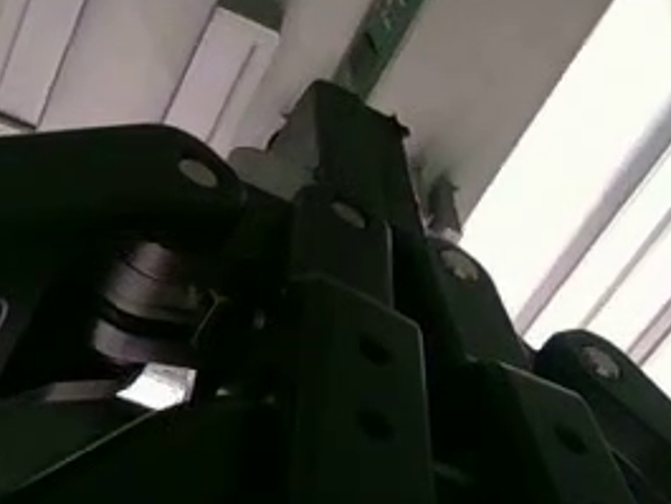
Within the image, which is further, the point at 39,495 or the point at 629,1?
the point at 629,1

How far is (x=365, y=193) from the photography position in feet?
0.462

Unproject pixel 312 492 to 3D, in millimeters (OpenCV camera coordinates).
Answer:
(-2, 18, 75)

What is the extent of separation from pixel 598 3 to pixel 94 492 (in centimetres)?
21.5

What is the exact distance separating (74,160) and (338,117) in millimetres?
61

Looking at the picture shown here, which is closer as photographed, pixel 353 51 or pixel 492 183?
pixel 353 51

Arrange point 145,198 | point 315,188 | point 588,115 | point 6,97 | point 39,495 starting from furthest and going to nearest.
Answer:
1. point 588,115
2. point 6,97
3. point 315,188
4. point 145,198
5. point 39,495

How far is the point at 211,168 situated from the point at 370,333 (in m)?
0.035

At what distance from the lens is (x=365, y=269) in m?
0.117

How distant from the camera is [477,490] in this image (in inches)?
3.85

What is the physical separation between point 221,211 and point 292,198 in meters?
0.019

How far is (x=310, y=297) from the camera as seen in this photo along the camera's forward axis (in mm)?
100

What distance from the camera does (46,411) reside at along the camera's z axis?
0.337ft

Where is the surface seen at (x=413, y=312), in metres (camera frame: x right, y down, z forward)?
(0.010, 0.007, 0.125)

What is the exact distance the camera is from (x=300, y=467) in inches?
3.05

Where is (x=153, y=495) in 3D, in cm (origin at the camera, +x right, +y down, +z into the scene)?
(-1.4, 1.9, 7.8)

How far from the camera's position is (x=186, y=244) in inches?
4.45

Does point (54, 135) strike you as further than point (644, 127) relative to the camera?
No

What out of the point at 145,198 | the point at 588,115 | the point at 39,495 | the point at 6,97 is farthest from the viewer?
the point at 588,115

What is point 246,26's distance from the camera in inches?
9.59

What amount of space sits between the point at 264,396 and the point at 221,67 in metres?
0.167

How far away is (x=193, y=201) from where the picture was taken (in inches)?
4.42
